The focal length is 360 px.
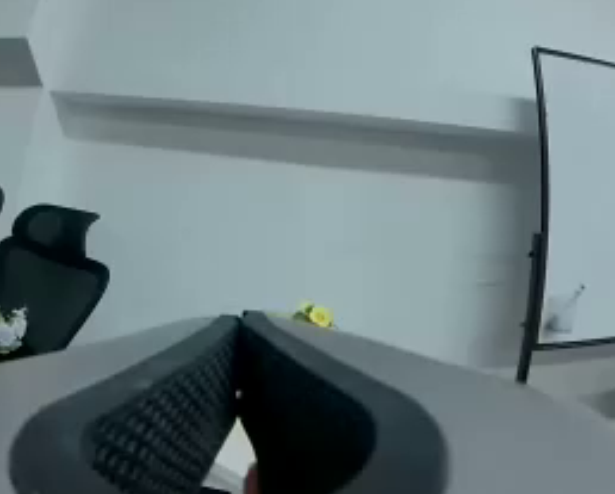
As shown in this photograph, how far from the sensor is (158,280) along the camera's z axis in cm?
124.6

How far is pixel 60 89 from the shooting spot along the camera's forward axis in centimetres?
101.6

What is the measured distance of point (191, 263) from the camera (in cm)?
125.0

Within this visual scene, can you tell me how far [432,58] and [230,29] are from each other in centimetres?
71.9

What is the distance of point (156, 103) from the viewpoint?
1.12 m

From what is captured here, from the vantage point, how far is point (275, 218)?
1.26 meters

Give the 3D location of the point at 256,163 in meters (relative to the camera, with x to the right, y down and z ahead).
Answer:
(-0.178, -0.290, 1.241)

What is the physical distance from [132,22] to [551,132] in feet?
4.84

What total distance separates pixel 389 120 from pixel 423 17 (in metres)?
0.41

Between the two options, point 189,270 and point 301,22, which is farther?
point 189,270

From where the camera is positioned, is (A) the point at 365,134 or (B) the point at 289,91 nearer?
(B) the point at 289,91

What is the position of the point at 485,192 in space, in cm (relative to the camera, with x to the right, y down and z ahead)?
(66.6, -17.7, 131.1)

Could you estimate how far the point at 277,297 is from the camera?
4.200ft

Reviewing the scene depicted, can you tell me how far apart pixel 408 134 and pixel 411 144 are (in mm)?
36

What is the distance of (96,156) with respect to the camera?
119.6cm

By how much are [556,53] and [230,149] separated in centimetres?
117.6

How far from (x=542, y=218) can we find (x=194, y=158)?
1148 mm

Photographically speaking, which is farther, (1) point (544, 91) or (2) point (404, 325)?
(2) point (404, 325)

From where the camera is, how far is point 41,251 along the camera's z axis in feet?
3.13

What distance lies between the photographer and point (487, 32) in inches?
44.30

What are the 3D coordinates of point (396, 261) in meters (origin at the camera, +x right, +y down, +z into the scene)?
(0.313, 0.055, 1.306)
